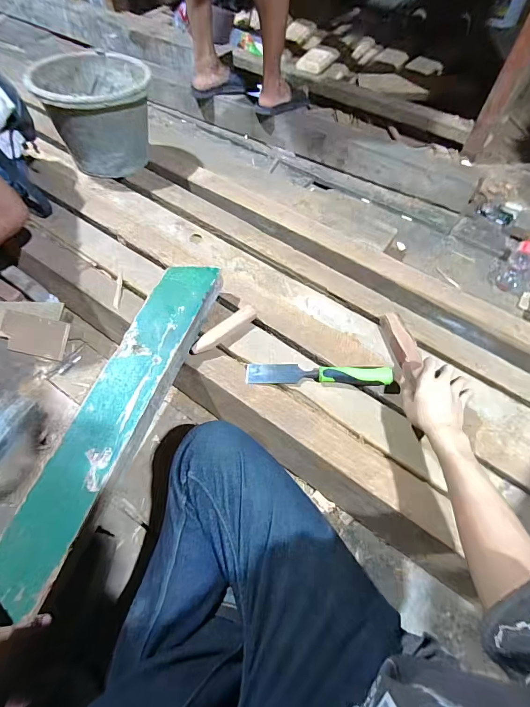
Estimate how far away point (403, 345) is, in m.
0.682
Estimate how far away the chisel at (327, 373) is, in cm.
64.1
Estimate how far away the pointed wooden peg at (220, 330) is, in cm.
69.1
